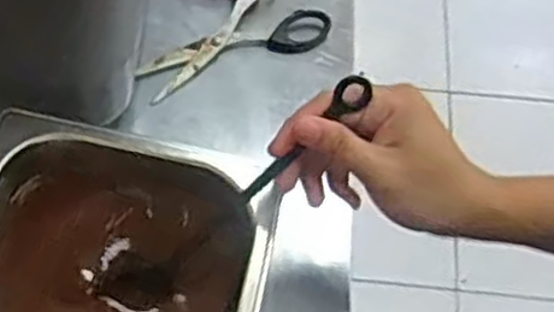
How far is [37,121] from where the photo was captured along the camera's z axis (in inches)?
19.14

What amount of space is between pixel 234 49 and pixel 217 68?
0.062ft

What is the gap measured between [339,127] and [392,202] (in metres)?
0.05

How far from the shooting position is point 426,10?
1813 mm

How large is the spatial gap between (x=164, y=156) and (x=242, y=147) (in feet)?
0.44

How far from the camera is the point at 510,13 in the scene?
1.82m

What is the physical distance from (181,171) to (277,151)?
7.6 centimetres

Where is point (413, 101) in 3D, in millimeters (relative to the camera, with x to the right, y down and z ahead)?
(69, -27, 447)

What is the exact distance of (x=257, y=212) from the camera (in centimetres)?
46.6

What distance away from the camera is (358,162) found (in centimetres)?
43.7

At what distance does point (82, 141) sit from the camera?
18.96 inches

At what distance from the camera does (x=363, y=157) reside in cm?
43.7

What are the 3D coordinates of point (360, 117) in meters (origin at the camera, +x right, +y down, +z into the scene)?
(0.042, -0.020, 0.444)

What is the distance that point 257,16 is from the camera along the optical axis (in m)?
0.66

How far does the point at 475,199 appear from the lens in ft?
1.47

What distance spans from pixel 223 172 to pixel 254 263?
59 millimetres

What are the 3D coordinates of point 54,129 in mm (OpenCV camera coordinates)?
(-132, -16, 482)

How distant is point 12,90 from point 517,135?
4.283 feet
